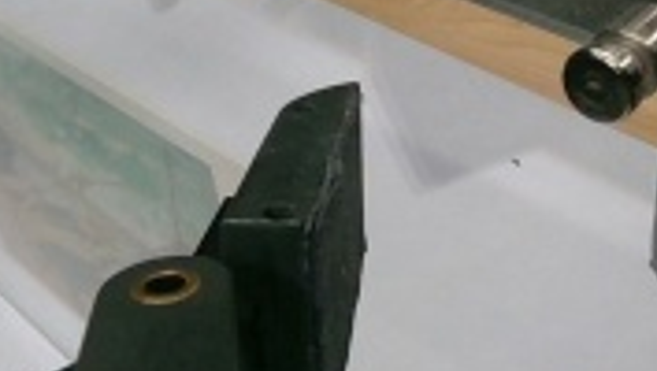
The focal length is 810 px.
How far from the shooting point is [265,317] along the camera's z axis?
76 mm

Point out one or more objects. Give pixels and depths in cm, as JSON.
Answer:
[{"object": "round metal stud", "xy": [621, 57], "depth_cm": 7.1}]

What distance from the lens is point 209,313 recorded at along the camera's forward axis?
68 millimetres

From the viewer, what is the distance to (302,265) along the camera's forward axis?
0.243 feet

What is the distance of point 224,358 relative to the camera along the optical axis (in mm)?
63

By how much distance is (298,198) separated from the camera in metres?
0.077
